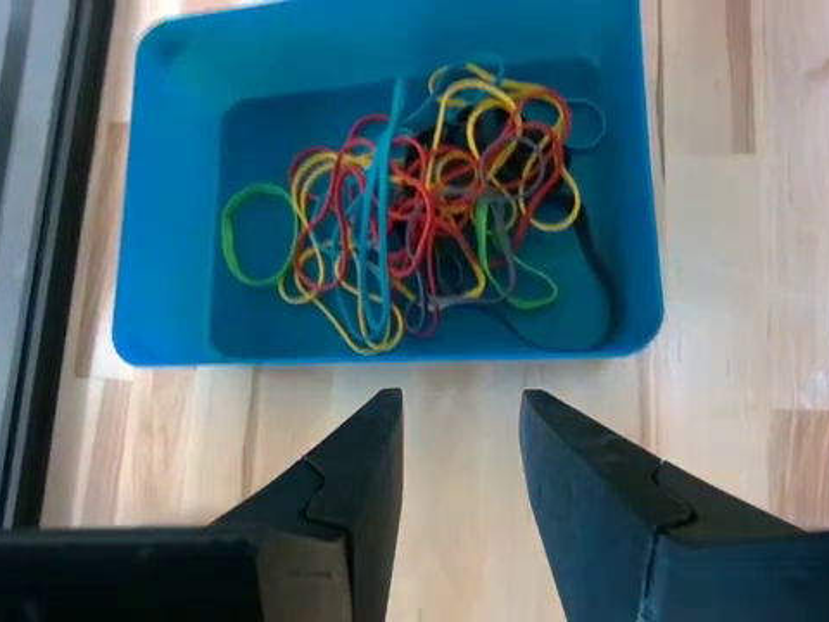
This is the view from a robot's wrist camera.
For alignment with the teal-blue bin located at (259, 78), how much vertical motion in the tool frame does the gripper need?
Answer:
7.6 cm up
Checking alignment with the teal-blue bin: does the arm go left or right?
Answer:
left
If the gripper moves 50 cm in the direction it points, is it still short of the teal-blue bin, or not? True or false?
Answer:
false
